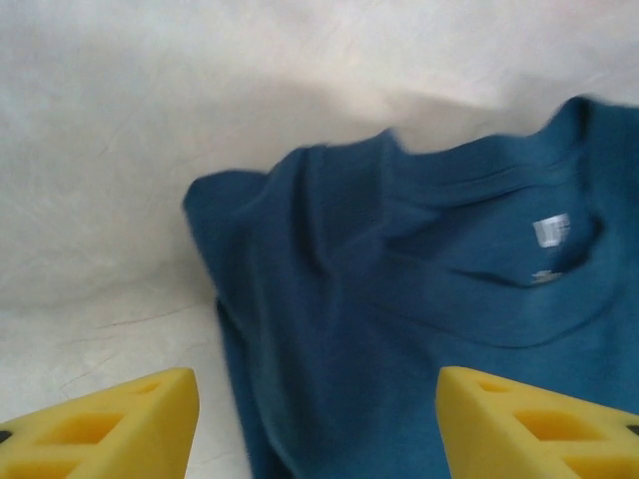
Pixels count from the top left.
Along where the gripper points, the separation between its tips and the soft dark navy t-shirt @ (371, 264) is 7.0 cm.
To center on the soft dark navy t-shirt, the arm must translate right.
